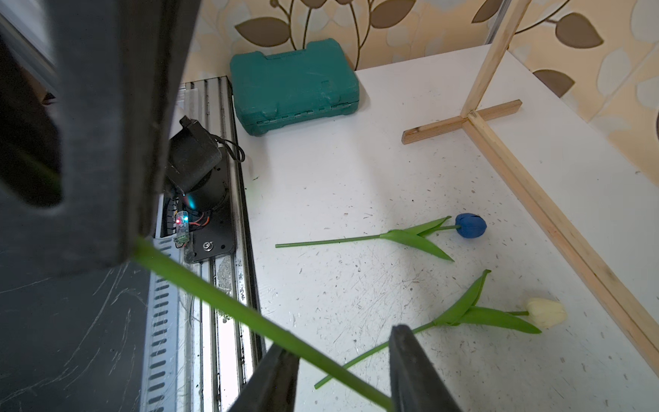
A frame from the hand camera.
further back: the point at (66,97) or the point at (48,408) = point at (48,408)
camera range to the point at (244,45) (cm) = 55.4
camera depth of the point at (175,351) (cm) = 32.8
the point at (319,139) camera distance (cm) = 49.8
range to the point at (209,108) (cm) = 54.3
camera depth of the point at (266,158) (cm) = 47.9
